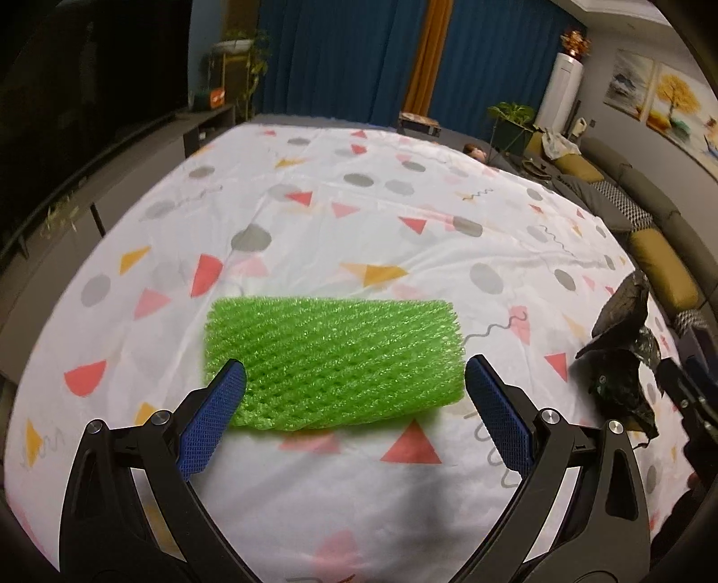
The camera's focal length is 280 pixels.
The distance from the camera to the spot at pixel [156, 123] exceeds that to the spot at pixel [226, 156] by 77.2cm.
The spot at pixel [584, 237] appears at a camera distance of 32.7cm.
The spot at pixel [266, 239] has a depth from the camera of 19.5cm.
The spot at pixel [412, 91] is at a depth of 234.3cm.
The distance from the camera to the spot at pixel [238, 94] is 154.0cm.
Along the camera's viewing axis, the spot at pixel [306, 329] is 11.7cm out.
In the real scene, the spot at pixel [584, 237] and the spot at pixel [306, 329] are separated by 46.0cm, point to point.
